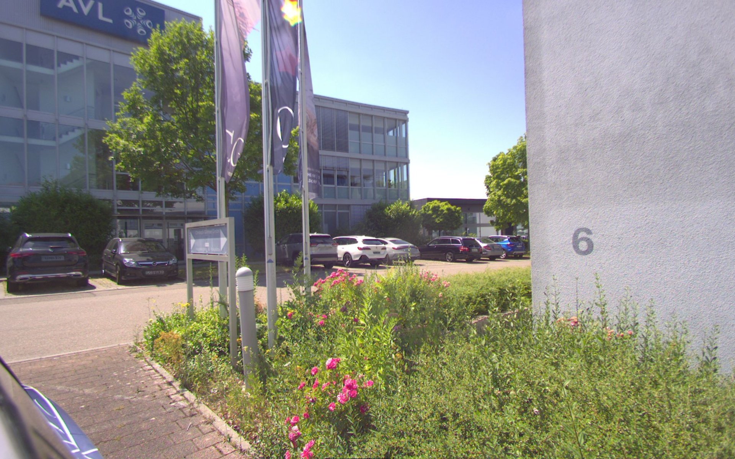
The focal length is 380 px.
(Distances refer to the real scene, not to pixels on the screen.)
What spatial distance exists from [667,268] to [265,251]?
16.4ft

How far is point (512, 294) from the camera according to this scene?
936 cm

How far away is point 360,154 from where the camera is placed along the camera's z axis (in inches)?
1209

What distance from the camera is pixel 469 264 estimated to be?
21526mm

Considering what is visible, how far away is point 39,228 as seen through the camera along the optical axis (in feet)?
50.1

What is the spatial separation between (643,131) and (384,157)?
27.0 meters

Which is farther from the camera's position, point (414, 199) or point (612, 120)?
point (414, 199)

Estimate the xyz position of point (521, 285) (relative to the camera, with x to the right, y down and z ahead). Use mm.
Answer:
(3960, 1379, 9462)

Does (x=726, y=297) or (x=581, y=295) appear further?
(x=581, y=295)

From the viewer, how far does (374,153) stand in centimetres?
3138

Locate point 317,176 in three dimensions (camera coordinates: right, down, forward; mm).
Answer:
(-813, -914, 7017)

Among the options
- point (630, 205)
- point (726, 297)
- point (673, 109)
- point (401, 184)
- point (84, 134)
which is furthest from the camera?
point (401, 184)

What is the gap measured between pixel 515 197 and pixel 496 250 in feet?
20.8

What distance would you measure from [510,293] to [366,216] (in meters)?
19.3

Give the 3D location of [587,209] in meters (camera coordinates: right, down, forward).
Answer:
(3.27, -0.26, 5.55)

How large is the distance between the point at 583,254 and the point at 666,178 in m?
1.38

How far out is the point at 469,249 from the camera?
21.8 metres

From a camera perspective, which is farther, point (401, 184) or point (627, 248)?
point (401, 184)

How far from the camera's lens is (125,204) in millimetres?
22333

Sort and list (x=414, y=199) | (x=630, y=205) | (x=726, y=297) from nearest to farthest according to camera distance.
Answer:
(x=726, y=297), (x=630, y=205), (x=414, y=199)

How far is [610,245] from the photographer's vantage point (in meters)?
5.33

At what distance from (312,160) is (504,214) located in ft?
78.1

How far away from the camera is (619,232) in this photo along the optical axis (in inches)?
206
